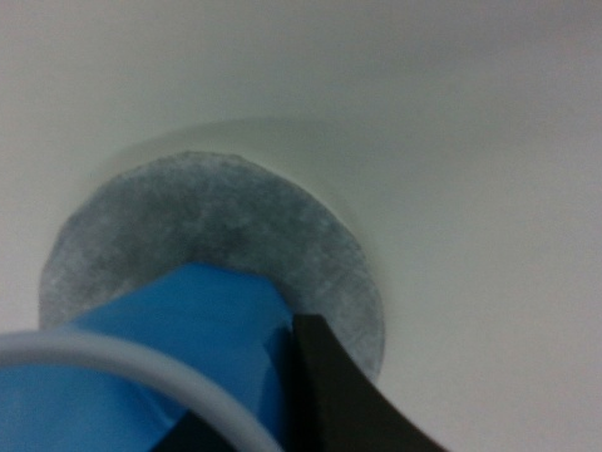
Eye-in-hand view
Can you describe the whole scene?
A round grey disc with a mottled, felt-like look lies on a plain, pale surface. A smooth blue object and a dark, blurry object cover its lower part, and a curved whitish band crosses the bottom-left corner. The rest of the pale surface looks empty.
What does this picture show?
It shows a blurry close-up of a blue object and a dark object over a round, mottled grey disc on a pale surface, with a curved white rim in the corner.
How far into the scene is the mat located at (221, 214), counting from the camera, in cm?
~13.4 cm
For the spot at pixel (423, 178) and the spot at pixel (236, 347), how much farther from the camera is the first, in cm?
~3.7 cm
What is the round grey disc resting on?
The round grey disc is on a plain, pale surface.
